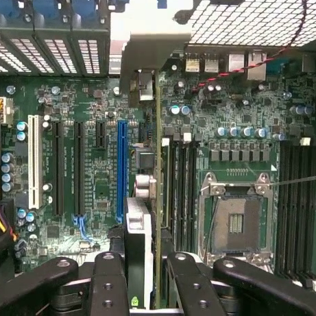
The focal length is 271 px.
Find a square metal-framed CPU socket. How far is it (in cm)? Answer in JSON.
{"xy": [237, 220], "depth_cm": 27.1}
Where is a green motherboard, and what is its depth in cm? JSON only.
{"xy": [88, 186], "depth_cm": 26.2}
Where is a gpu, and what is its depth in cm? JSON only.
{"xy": [141, 234], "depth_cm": 12.5}
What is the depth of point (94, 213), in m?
0.264
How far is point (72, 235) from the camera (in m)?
0.263
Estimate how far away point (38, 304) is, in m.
0.089
